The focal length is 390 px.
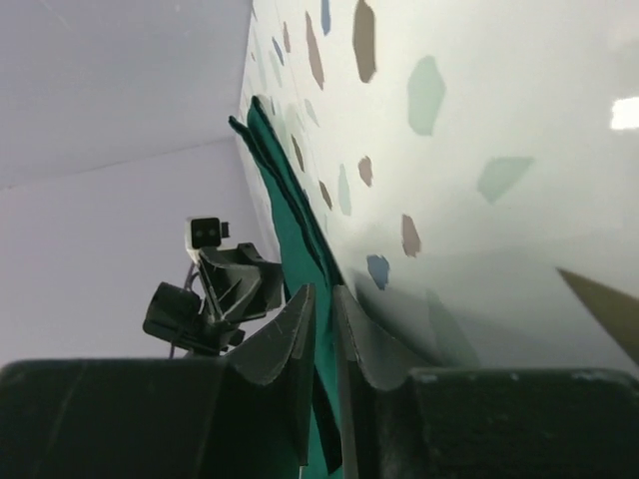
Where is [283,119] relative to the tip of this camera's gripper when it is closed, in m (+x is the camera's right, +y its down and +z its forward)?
(-0.021, -0.081, 0.045)

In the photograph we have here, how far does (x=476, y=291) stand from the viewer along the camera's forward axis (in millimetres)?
68

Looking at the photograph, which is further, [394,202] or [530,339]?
[394,202]

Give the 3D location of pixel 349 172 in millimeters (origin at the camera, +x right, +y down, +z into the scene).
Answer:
(7, -22, 117)

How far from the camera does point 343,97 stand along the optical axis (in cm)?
10.6

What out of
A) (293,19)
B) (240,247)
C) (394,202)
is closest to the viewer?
(394,202)

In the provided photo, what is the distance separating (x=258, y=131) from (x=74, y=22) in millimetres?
107

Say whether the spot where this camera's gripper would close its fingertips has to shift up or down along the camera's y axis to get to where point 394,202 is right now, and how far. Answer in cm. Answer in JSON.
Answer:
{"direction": "up", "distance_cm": 2.8}

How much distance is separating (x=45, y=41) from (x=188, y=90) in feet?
0.476

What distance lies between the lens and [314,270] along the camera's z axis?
0.676 ft

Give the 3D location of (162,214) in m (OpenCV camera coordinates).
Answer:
(-0.305, -0.059, 0.722)

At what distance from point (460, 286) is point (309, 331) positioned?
0.059 m

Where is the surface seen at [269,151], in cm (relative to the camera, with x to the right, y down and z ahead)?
(-3.5, -5.7, 23.6)

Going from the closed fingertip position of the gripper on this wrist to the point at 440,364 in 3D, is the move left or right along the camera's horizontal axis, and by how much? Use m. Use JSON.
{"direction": "right", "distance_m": 0.028}

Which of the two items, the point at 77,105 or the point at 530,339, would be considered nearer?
the point at 530,339

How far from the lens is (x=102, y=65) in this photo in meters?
0.225

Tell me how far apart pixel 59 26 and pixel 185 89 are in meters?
0.148

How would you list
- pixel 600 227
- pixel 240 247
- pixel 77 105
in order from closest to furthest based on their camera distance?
pixel 600 227 → pixel 77 105 → pixel 240 247

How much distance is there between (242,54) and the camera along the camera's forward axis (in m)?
0.266

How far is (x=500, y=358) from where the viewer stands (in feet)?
0.223

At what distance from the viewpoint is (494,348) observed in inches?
2.70

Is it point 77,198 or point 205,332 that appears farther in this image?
point 77,198

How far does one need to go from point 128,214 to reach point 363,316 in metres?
0.709

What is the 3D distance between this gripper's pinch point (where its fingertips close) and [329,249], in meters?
0.029

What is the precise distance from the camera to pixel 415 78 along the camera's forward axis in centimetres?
6.8

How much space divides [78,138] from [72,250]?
1.248 ft

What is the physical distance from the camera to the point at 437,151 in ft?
0.223
